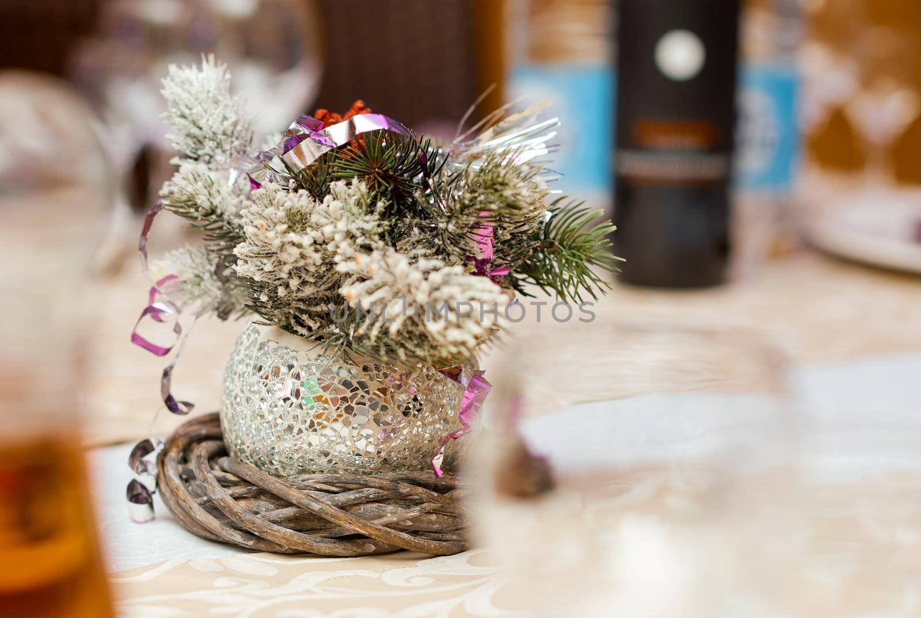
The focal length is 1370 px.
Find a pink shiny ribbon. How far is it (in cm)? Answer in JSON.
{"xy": [328, 137], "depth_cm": 58.1}
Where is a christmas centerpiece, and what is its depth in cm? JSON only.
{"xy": [357, 271], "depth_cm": 55.3}
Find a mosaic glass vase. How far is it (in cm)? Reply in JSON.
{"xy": [331, 408], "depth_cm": 59.9}
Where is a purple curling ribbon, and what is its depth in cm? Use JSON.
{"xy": [160, 316], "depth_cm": 65.1}
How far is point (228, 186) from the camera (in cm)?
61.8
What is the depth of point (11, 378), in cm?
42.4
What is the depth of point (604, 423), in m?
0.47
